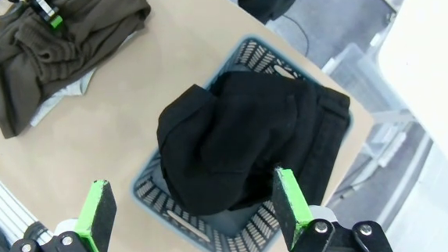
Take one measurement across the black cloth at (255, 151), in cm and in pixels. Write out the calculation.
Actual size ~ 19.3 cm
Edge pixels: (248, 72), (261, 201)
Size in pixels = sqrt((261 - 248)**2 + (201 - 72)**2) = 130 px
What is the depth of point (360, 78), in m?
1.470
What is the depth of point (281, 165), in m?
0.366
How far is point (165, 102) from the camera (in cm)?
52.0
